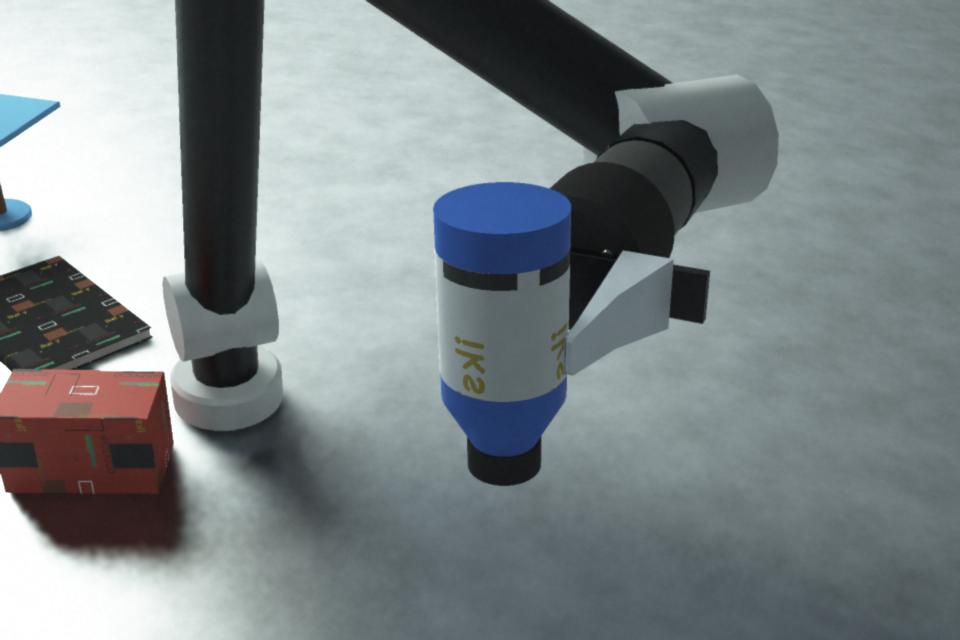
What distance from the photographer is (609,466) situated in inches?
35.74

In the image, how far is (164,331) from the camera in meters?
1.042

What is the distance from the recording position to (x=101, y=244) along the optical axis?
3.870 feet

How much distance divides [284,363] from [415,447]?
17.6cm

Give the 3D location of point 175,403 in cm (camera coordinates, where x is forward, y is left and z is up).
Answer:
(92.4, 26.9, -7.4)

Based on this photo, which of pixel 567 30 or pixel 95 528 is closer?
pixel 567 30

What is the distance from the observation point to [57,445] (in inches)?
32.10

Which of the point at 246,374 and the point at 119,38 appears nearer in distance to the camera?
the point at 246,374

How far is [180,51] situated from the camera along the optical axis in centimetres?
69.2

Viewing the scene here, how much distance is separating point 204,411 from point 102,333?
18.1 cm

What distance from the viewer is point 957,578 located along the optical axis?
2.686 feet

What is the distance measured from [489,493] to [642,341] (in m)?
0.286

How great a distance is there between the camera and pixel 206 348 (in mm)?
876

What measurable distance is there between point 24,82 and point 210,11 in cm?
106.2

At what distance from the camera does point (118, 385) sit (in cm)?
83.9

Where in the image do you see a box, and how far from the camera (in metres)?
(84, 431), 0.809 metres

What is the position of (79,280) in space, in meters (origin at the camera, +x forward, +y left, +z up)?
(1.091, 0.417, 0.041)

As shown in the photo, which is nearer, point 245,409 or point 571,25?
point 571,25
